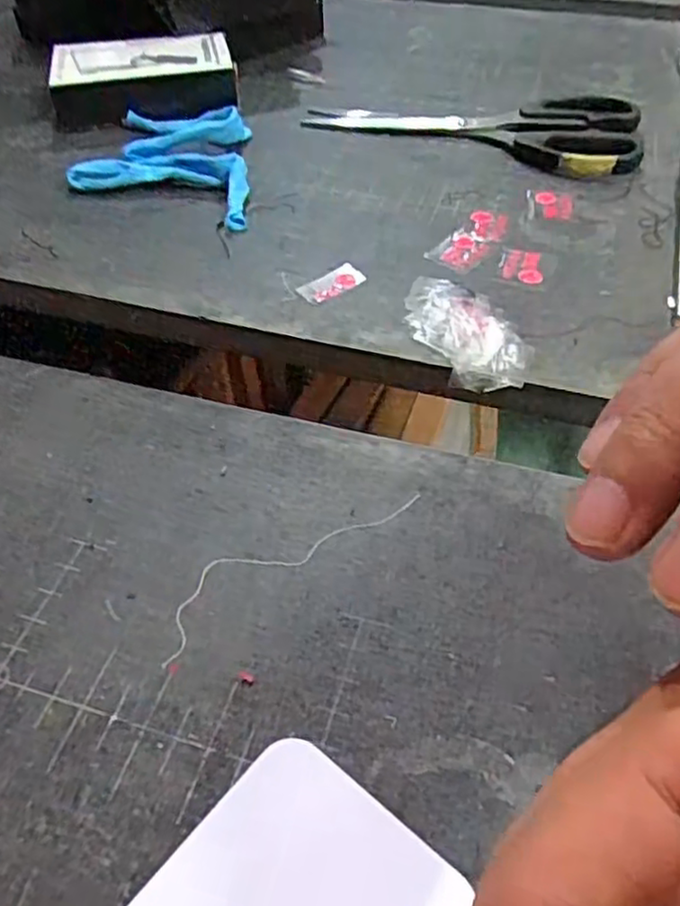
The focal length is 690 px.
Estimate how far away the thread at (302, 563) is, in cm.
23.2
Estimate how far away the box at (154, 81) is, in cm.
45.1
